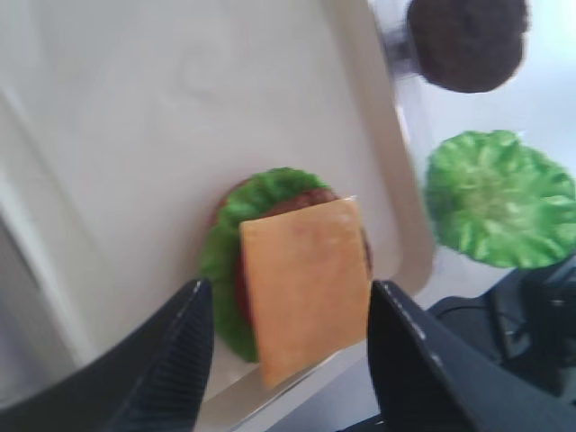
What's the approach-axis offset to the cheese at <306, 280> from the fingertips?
Roughly 0.083 m.
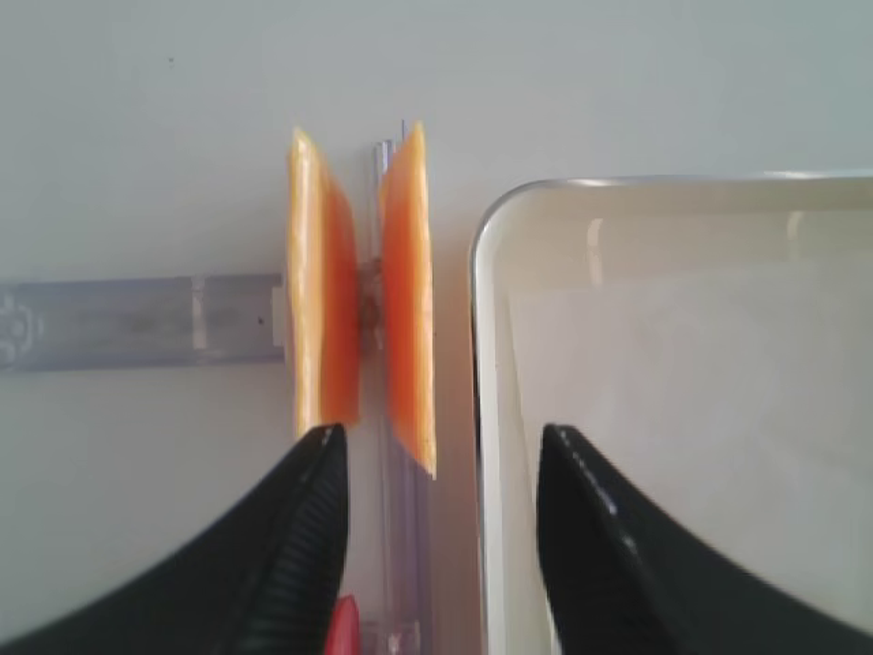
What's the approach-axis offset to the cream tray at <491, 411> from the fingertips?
Roughly 0.123 m.
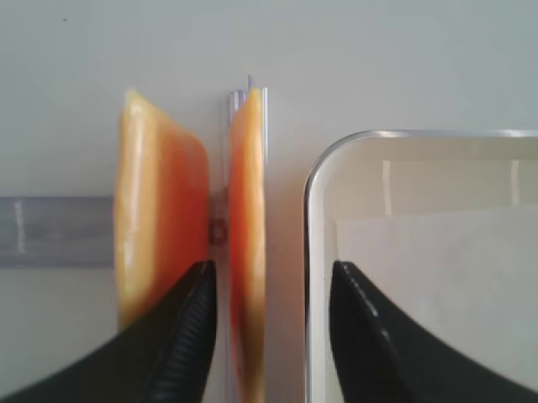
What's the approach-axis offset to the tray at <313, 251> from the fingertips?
Roughly 0.060 m.
